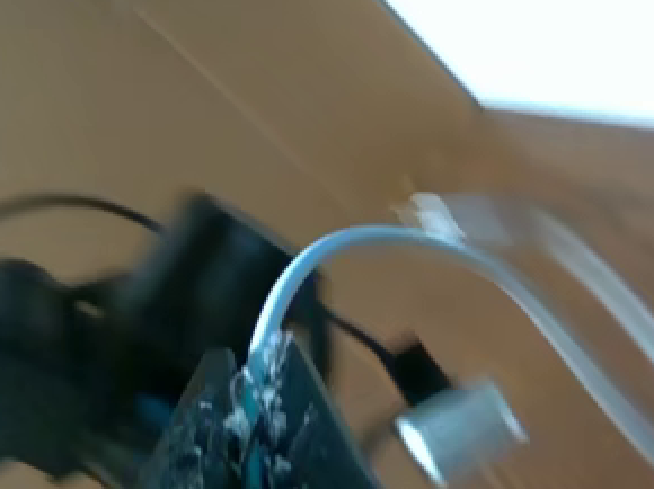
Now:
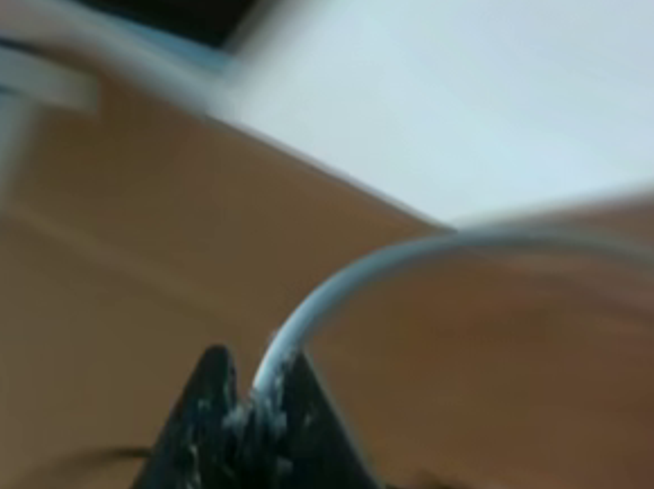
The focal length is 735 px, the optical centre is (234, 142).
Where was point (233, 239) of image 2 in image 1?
[259, 36]
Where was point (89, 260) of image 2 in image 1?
[109, 7]
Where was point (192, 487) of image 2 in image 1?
on the gripper
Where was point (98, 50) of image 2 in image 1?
out of view
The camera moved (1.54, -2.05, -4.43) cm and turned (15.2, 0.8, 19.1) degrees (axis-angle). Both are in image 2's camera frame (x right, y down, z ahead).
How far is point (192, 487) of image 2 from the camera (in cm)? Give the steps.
In image 1: it moves with the camera, so can't triangulate
Estimated depth ~ 6.2 cm
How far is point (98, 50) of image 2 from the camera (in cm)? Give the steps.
In image 1: out of view, so can't triangulate
Estimated depth ~ 93.1 cm
